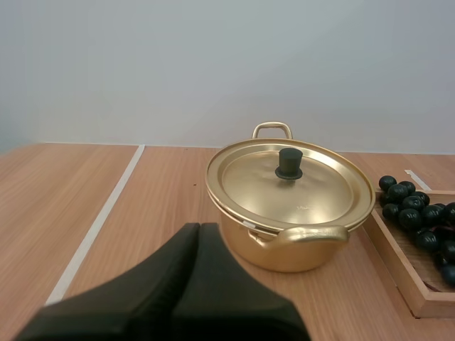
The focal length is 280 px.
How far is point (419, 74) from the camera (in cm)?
42.9
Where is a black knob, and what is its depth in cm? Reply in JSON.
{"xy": [289, 163], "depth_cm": 27.0}
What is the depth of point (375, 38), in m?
0.401
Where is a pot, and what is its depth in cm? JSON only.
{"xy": [288, 208], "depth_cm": 24.6}
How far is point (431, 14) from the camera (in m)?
0.385
